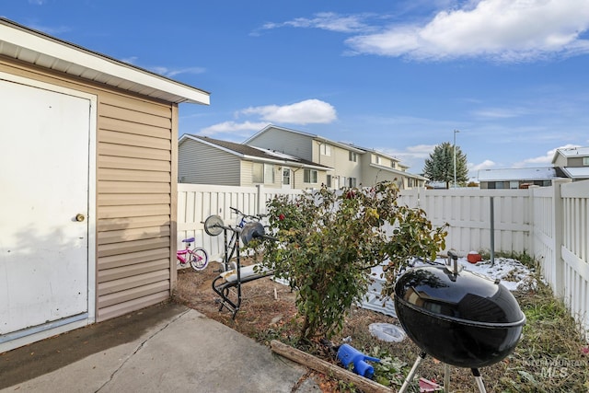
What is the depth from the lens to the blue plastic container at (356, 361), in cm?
214.1
